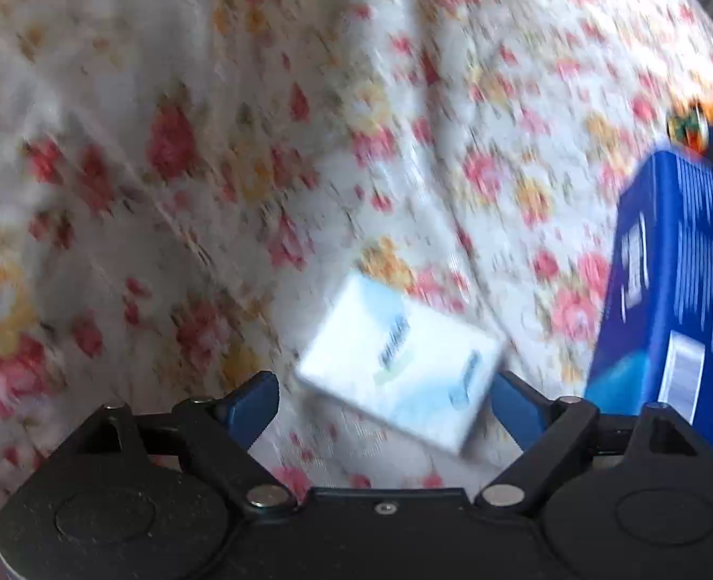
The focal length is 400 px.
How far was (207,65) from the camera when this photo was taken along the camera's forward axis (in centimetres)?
11.2

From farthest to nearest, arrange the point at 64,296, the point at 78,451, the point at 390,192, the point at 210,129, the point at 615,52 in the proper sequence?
the point at 615,52
the point at 390,192
the point at 210,129
the point at 64,296
the point at 78,451

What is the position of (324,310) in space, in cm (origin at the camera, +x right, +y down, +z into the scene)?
(-1.4, 0.9, 17.8)

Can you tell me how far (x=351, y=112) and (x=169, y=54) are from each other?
0.100 metres

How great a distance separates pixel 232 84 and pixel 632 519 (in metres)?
0.165

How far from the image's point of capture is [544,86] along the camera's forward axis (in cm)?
22.6

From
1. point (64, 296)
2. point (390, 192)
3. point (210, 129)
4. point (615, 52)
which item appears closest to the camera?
point (64, 296)

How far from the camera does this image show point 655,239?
13.5 cm

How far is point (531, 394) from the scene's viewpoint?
4.15 inches

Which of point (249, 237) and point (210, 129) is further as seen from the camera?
point (249, 237)

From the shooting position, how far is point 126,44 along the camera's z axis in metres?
0.088

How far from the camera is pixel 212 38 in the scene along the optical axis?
4.34 inches

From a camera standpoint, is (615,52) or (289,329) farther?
(615,52)

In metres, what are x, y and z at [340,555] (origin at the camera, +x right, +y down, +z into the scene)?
(-0.003, 0.037, 0.047)

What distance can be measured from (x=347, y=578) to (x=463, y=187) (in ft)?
0.624

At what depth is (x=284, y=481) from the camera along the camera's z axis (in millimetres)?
156

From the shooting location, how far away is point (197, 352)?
0.491ft

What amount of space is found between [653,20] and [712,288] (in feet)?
1.190

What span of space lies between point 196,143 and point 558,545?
142 mm

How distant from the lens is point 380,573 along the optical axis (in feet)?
0.141

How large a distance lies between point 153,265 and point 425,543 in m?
0.113

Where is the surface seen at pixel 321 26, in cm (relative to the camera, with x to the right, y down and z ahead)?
(-1.9, -12.6, 16.2)

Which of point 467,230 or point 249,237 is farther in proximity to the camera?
point 467,230
